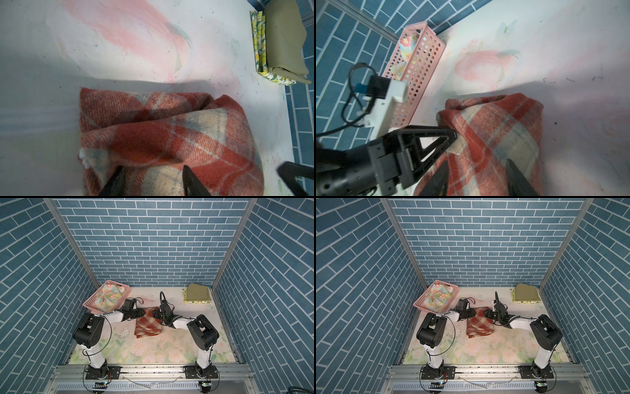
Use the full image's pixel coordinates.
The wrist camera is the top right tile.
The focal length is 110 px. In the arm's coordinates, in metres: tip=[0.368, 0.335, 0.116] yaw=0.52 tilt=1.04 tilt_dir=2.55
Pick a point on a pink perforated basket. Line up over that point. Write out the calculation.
Pink perforated basket: pixel (421, 68)
Going straight down, the gripper lands at: (497, 162)
Offset right in the image ≈ -0.242 m
Offset up in the image ≈ 0.245 m
Image right, in the arm's axes = (cos(yaw), sin(yaw)) = (cos(0.52), sin(0.52)) = (0.868, 0.497)
Image up, in the arm's axes = (-sin(yaw), cos(yaw)) = (-0.497, 0.868)
Move = offset right × image right + offset up × image up = -0.242 × (0.868, 0.497) + 0.245 × (-0.497, 0.868) = (-0.332, 0.092) m
New position = tip + move = (0.368, 0.335) + (-0.332, 0.092) = (0.036, 0.427) m
Distance to move = √((-0.332)² + 0.092²) = 0.345 m
Already lined up (within 0.02 m)? 0.345 ≥ 0.02, so no
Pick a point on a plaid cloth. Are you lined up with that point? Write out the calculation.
Plaid cloth: pixel (494, 127)
Going straight down, the gripper lands at: (497, 162)
Offset right in the image ≈ -0.001 m
Offset up in the image ≈ 0.037 m
Image right, in the arm's axes = (cos(yaw), sin(yaw)) = (cos(0.52), sin(0.52)) = (0.868, 0.497)
Image up, in the arm's axes = (-sin(yaw), cos(yaw)) = (-0.497, 0.868)
Move = offset right × image right + offset up × image up = -0.001 × (0.868, 0.497) + 0.037 × (-0.497, 0.868) = (-0.019, 0.032) m
New position = tip + move = (0.368, 0.335) + (-0.019, 0.032) = (0.349, 0.367) m
Distance to move = √((-0.019)² + 0.032²) = 0.037 m
Lined up (within 0.02 m)? 0.037 ≥ 0.02, so no
